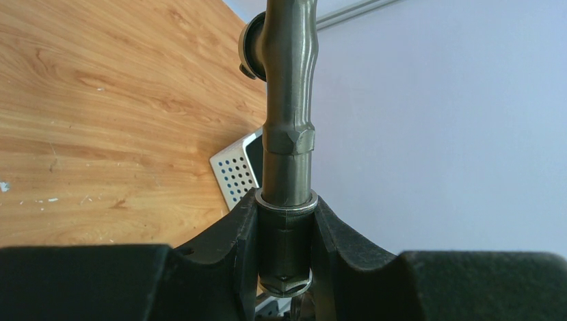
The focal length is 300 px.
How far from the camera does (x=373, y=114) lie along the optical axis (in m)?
0.830

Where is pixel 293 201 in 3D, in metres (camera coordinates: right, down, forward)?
(0.004, 0.016, 0.112)

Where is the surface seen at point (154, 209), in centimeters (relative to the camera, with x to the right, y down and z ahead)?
(-18.2, 6.9, 41.7)

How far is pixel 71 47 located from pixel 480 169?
838 millimetres

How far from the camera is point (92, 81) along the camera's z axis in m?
0.370

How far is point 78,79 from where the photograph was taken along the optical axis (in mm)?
353

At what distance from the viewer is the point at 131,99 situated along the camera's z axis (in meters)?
0.421

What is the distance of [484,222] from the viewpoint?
0.701 m

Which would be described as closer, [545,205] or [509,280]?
[509,280]

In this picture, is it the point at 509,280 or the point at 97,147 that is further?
the point at 97,147

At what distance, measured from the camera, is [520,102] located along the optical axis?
695 mm

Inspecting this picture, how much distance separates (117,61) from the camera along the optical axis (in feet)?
1.352

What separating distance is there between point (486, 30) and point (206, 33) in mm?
693

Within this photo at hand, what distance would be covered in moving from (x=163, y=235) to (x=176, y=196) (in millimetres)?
65

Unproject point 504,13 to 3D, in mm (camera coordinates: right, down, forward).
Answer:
(554, -369, 728)

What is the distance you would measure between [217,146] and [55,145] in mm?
302

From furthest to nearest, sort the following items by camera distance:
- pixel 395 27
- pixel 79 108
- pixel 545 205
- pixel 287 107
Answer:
pixel 395 27 > pixel 545 205 > pixel 79 108 > pixel 287 107

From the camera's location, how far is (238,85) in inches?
28.77

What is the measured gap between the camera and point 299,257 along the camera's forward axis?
0.118 meters

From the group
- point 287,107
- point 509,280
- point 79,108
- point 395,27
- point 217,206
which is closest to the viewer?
point 509,280

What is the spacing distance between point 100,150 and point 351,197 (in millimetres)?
639

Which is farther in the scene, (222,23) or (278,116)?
(222,23)

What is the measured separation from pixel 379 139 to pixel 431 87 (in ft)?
0.631
